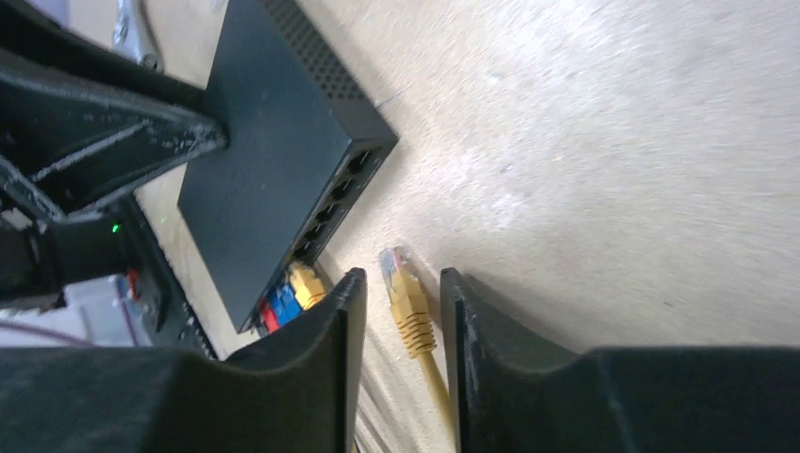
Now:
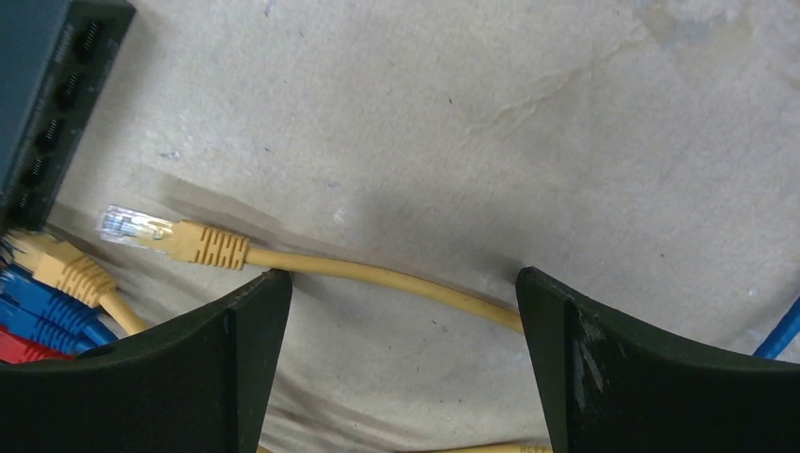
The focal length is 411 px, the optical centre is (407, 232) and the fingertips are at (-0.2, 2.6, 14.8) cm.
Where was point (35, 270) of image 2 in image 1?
[297, 291]
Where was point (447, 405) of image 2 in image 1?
out of view
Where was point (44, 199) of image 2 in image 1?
[318, 246]
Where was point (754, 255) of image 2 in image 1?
out of view
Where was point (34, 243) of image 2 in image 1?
[302, 274]
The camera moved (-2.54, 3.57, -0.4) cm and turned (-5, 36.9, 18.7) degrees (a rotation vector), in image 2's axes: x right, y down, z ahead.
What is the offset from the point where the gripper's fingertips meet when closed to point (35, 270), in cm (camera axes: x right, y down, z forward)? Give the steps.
In image 1: (297, 291)
Lens distortion: small
Corrected for the turn = (297, 291) rotated by (5, -36.9, -18.7) degrees = (-62, 381)
Shift in y = 381 − 270 = 111 px
Pixels from centre = 381 − 232 = 149 px
Depth = (focal length × move down − pixels from centre × move ahead) / shift = (411 × 3.57 − 149 × (-0.4)) / 111 = (1467.27 − (-59.6)) / 111 = 1526.87 / 111 = 13.8 cm
Right of the camera ≈ -12.7 cm
Down from the camera ≈ 1.3 cm
From the fingertips = (right, down, depth) − fingertips = (-12.7, 1.3, 13.8) − (-0.2, 2.6, 14.8) = (-12.5, -1.3, -1.0) cm
Is that point where the fingertips would close? no
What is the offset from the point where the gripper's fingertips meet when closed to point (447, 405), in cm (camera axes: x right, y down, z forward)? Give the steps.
In image 1: out of view, so can't triangulate
Depth by eye ≈ 18.0 cm
Right of the camera = (x − centre x) × depth / focal length = (447 − 407) × 18.0 / 411 = 1.8 cm
Down from the camera = (y − centre y) × depth / focal length = (405 − 232) × 18.0 / 411 = 7.6 cm
From the fingertips = (right, down, depth) − fingertips = (1.8, 7.6, 18.0) − (-0.2, 2.6, 14.8) = (2.0, 5.0, 3.2) cm
Is that point where the fingertips would close? no
